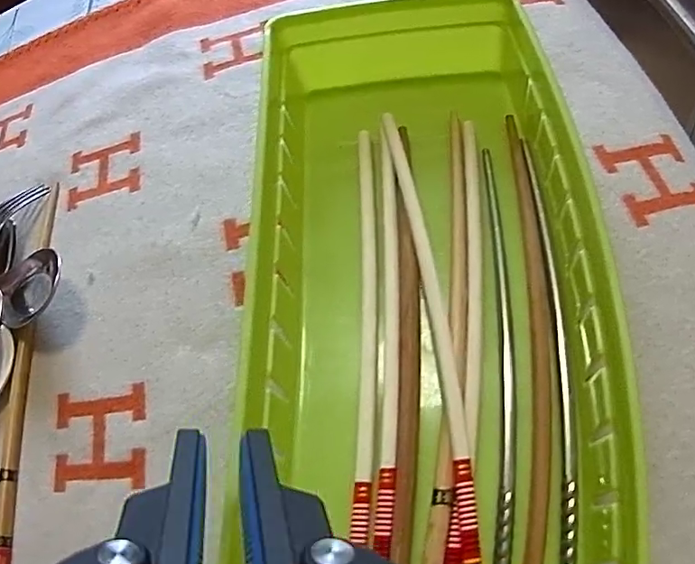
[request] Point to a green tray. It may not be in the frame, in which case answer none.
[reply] (263, 258)
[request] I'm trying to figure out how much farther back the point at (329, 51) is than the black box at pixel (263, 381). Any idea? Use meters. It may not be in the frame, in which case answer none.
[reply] none
